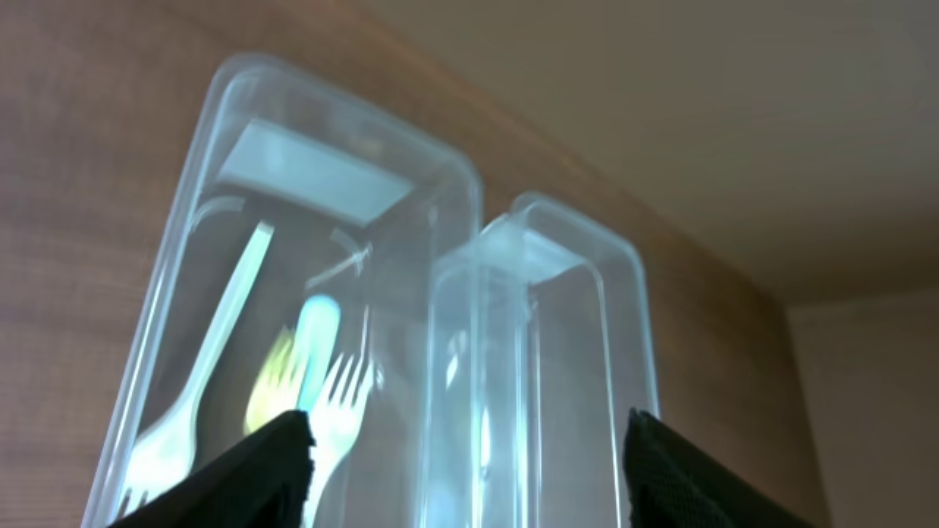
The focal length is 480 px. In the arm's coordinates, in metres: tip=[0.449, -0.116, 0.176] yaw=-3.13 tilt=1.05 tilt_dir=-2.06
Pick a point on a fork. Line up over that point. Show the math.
Fork: at (338, 412)
Spot straight below the gripper: (215, 449)
Offset right in the picture ≈ 0.061 m
Offset up in the picture ≈ 0.022 m
Picture right, in the arm's axes = (cos(yaw), sin(yaw)) = (cos(-3.13), sin(-3.13)) = (-1.000, -0.012)
Picture up, in the arm's axes = (-sin(yaw), cos(yaw)) = (0.012, -1.000)
Move = offset right × picture right + offset up × picture up = 0.061 × (-1.000, -0.012) + 0.022 × (0.012, -1.000) = (-0.061, -0.023) m
Target = tip + move = (0.449, -0.116) + (-0.061, -0.023) = (0.388, -0.139) m
Distance to move = √((-0.061)² + (-0.023)²) = 0.065 m
Already lined up (within 0.02 m)? 0.065 ≥ 0.02, so no
